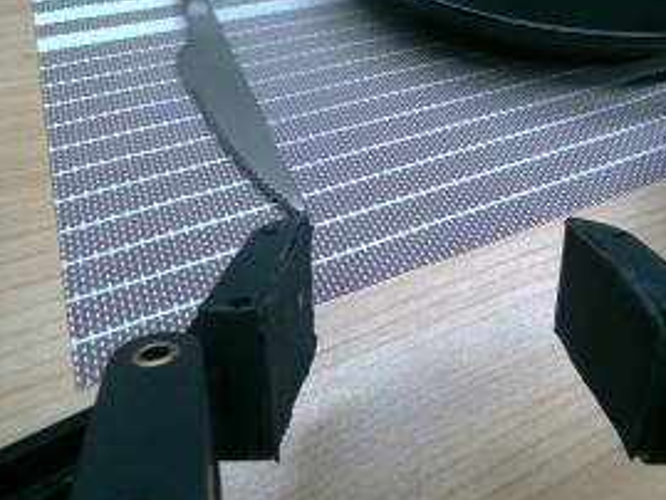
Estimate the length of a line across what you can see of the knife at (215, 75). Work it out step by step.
Real span ≈ 2.1 cm
Endpoints: (187, 89), (238, 64)
Apparent span = √((238 - 187)² + (89 - 64)²) = 57 px
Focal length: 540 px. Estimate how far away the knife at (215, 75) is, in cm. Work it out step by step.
Distance from the camera = focal length × real span / apparent span = 540 × 2.1 / 57 = 19.9 cm
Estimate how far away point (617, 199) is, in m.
0.169
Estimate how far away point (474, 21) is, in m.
0.192
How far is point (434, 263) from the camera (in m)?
0.148
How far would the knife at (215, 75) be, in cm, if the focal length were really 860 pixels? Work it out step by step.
Distance from the camera = focal length × real span / apparent span = 860 × 2.1 / 57 = 31.7 cm
